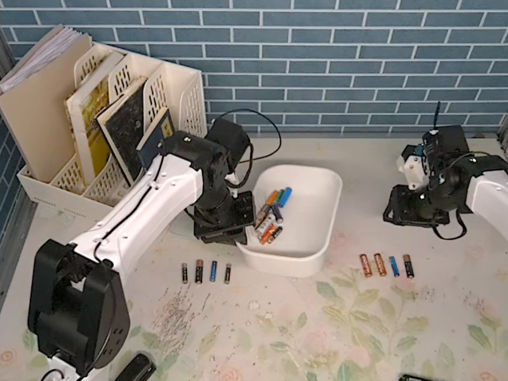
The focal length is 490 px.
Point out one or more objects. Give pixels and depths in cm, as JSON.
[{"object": "yellow cover book", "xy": [82, 108], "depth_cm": 91.6}, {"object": "black cover book", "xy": [122, 124], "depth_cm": 99.5}, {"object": "white perforated file organizer", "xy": [90, 174], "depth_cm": 105.6}, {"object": "beige paper folder", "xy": [32, 97], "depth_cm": 91.2}]
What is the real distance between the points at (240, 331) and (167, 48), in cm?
61.5
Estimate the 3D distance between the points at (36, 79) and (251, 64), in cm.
44.9
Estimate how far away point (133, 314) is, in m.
0.936
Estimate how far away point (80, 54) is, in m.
1.001
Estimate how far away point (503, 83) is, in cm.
115.3
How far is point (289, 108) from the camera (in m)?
1.239
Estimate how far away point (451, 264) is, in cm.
102.7
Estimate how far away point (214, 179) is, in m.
0.653
